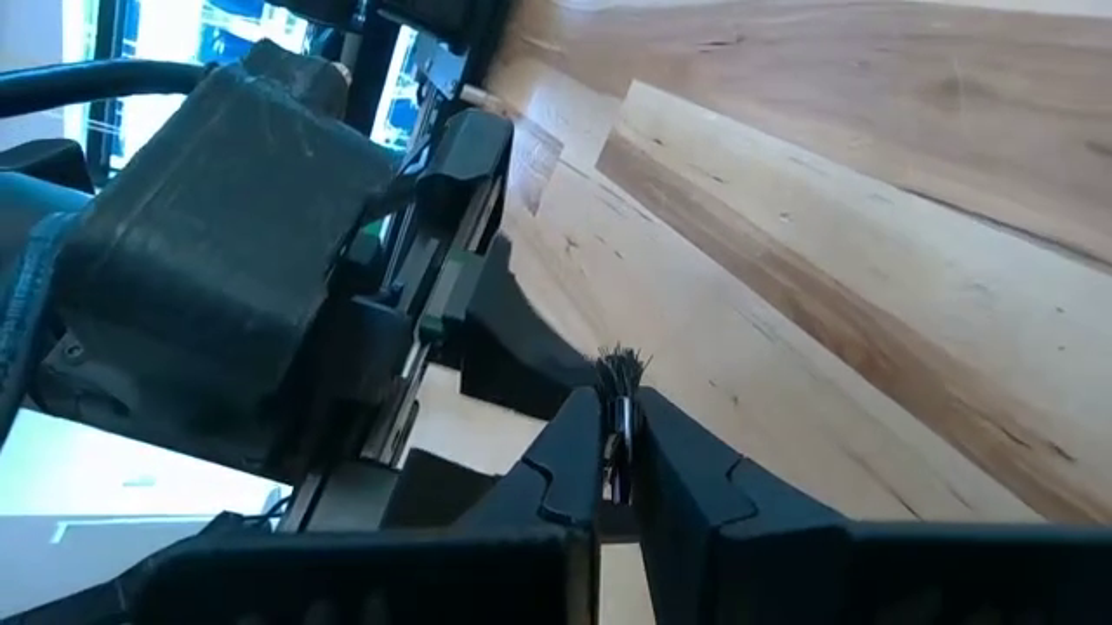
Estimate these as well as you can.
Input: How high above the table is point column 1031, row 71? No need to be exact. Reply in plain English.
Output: Its height is 0 cm.
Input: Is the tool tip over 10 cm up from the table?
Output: no
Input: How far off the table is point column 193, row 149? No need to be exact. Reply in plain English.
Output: It's 15 cm up.
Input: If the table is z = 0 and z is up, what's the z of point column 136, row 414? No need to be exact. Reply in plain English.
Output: Its height is 15 cm.
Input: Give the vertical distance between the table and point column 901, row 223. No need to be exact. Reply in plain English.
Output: Its height is 0 cm.
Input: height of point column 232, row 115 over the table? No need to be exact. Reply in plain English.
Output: Its height is 14 cm.
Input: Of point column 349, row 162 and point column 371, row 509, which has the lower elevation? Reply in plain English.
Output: Point column 371, row 509 is lower.
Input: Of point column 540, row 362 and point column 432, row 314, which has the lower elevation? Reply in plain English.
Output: Point column 540, row 362 is lower.
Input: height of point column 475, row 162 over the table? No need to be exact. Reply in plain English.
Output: It's 9 cm up.
